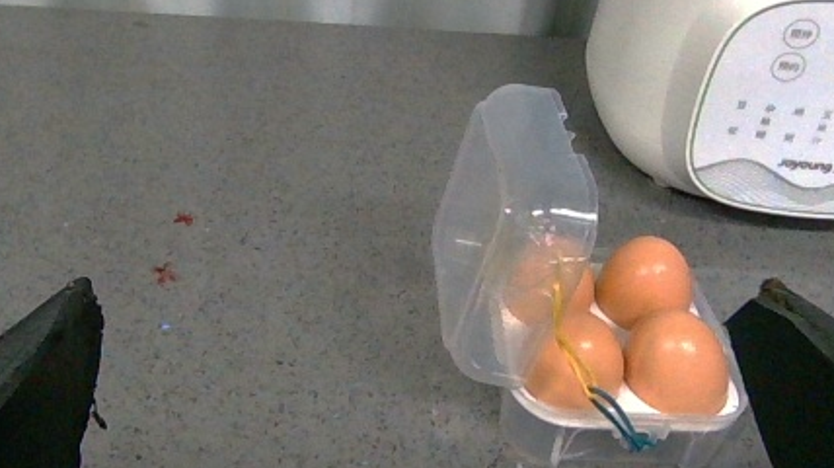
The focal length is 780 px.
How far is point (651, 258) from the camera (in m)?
0.350
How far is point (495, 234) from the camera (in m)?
0.272
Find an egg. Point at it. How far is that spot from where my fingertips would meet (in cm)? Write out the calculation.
Where the fingertips would meet: pixel (415, 308), depth ~ 10.2 cm
Egg: pixel (675, 357), depth ~ 30.8 cm
Ahead = object depth - fingertip depth = 30.8 - 10.2 = 20.6 cm
Right of the fingertips ~ 12.1 cm
Down from the fingertips ~ 6.3 cm
Distance = sqrt(ahead**2 + right**2 + down**2) = sqrt(20.6**2 + 12.1**2 + 6.3**2) = 24.7 cm
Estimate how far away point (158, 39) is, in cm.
66.1
